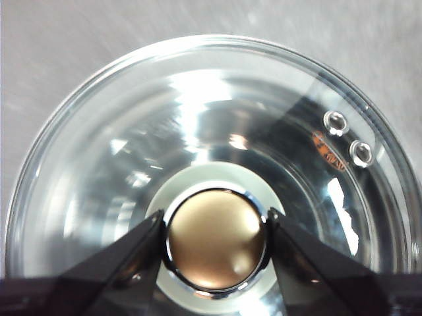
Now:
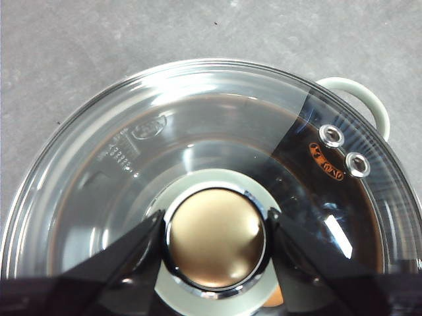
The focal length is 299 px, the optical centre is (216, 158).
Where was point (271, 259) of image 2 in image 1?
moved
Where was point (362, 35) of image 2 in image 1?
[376, 59]
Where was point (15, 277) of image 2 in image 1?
on the gripper
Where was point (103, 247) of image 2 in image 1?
moved
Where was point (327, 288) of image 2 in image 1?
on the gripper
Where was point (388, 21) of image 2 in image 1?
[400, 47]
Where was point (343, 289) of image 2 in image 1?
on the gripper
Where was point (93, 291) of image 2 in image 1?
on the gripper
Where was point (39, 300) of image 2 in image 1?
on the gripper
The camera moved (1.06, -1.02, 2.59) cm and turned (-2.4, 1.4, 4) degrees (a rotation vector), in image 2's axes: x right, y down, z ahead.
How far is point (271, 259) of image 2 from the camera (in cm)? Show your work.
Same point in image 1: it moved, so can't triangulate
Depth: about 14.6 cm
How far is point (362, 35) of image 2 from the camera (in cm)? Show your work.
Same point in image 1: (376, 59)
Lens distortion: small
With the camera's turn undone = (376, 59) rotated by (2.4, -1.4, -4) degrees = (361, 35)
Parallax in x = 361 - 362 = -1 px, too small to triangulate
Depth: about 39.6 cm
